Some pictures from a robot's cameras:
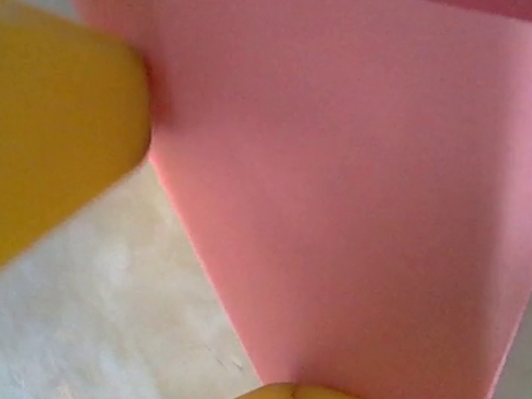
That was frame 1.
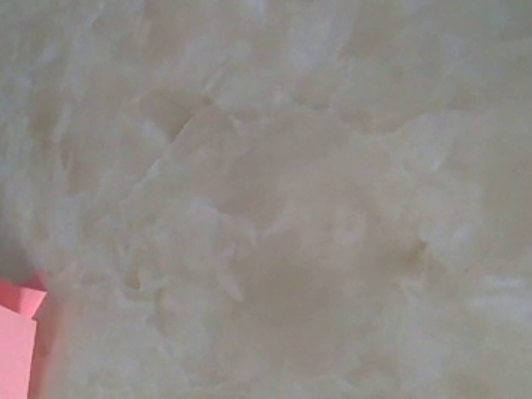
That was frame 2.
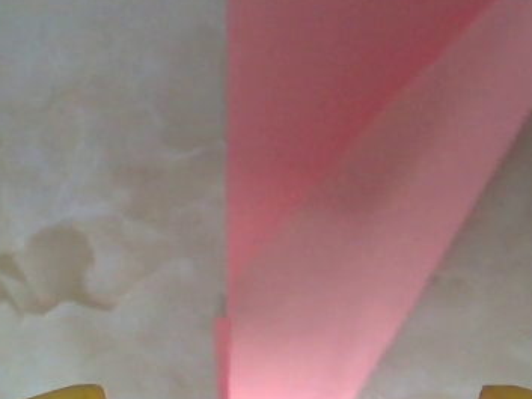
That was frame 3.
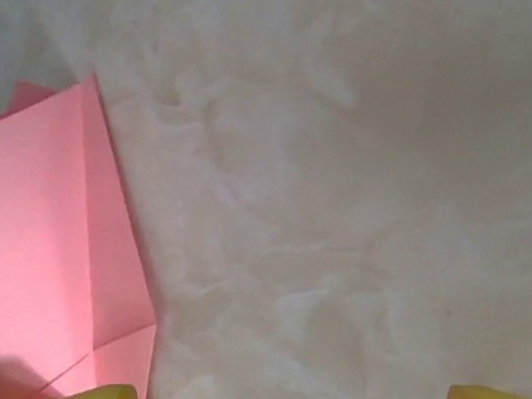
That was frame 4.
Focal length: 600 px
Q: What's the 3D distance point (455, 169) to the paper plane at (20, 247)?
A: 7 in
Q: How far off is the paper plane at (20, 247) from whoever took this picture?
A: 9 in
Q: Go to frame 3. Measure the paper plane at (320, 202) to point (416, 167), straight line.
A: 1 in
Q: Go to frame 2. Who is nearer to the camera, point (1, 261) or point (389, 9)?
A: point (389, 9)
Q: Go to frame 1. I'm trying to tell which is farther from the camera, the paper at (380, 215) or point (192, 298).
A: point (192, 298)
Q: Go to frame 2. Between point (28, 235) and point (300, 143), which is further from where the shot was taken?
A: point (28, 235)
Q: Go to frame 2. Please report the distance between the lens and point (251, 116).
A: 10 in
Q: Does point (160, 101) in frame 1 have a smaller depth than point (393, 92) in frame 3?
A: yes
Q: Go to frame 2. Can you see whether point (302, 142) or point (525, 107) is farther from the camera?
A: point (302, 142)
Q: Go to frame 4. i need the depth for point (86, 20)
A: 9 in
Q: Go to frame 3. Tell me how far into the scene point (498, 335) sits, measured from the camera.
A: 5 in
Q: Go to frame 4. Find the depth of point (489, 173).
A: 5 in
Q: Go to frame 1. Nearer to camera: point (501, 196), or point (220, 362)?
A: point (501, 196)
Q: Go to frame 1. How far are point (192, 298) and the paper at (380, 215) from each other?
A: 2 in
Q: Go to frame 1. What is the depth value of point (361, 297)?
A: 3 in
